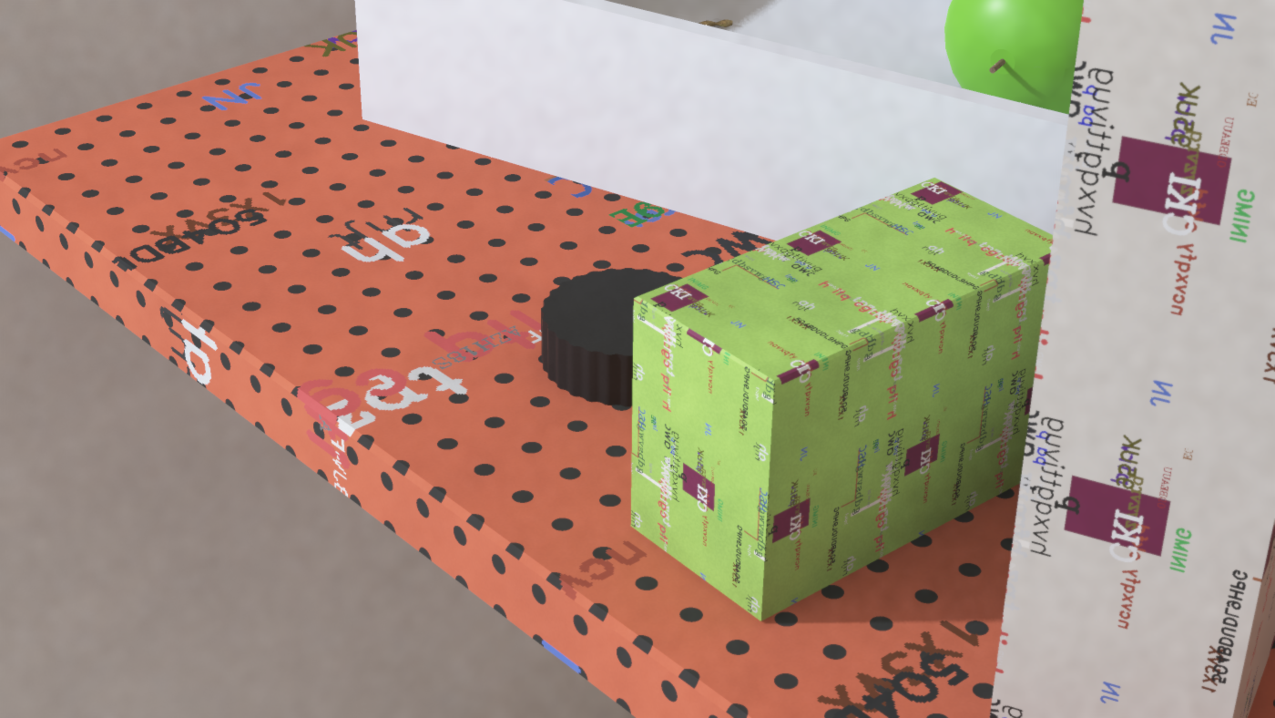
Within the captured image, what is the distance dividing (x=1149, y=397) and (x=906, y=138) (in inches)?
10.90

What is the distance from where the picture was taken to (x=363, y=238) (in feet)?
2.575

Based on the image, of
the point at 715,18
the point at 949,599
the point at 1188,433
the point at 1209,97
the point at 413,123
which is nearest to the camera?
the point at 1209,97

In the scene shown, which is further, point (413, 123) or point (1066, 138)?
point (413, 123)

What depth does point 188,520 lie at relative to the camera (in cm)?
115.3

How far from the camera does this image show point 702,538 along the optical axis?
1.975 ft

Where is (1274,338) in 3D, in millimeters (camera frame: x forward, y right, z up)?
(454, 138, 4)

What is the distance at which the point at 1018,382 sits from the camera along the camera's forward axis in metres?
0.627

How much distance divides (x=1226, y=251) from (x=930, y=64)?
0.484 meters

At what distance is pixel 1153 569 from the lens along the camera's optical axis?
0.496 meters

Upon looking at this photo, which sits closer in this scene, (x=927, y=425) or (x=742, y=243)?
(x=927, y=425)

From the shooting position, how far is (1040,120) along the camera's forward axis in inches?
27.76

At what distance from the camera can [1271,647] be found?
0.585m

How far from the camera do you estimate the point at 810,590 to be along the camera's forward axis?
60.2cm

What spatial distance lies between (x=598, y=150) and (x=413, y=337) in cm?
13.2

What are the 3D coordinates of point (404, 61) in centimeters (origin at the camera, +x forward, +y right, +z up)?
(84.6, -9.4, 12.0)

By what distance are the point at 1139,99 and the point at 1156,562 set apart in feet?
0.384
